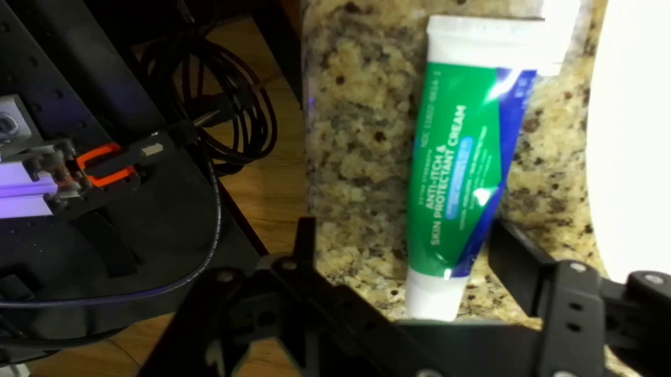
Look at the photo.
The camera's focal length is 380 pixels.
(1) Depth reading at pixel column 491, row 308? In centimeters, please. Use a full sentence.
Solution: The image puts pixel column 491, row 308 at a depth of 18.9 cm.
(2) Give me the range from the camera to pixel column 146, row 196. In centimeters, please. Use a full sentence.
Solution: Pixel column 146, row 196 appears at a camera distance of 33.2 cm.
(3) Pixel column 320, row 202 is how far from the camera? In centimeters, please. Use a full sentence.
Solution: From the viewpoint of this photo, pixel column 320, row 202 is 17.3 cm away.
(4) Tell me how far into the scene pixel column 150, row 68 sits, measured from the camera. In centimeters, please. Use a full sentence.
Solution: Along the camera's viewing axis, pixel column 150, row 68 is 31.8 cm out.
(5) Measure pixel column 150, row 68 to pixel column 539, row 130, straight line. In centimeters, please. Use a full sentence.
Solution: The 3D distance between pixel column 150, row 68 and pixel column 539, row 130 comes to 29.9 cm.
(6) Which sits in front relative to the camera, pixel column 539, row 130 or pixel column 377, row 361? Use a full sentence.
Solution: In the depth comparison of pixel column 539, row 130 and pixel column 377, row 361, the closer one is pixel column 377, row 361.
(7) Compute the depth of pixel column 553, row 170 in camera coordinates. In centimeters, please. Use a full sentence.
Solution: The camera's distance to pixel column 553, row 170 comes out to 15.1 cm.
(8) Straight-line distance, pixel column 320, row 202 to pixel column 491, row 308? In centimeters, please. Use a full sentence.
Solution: The real-world distance between pixel column 320, row 202 and pixel column 491, row 308 is approximately 10.0 cm.
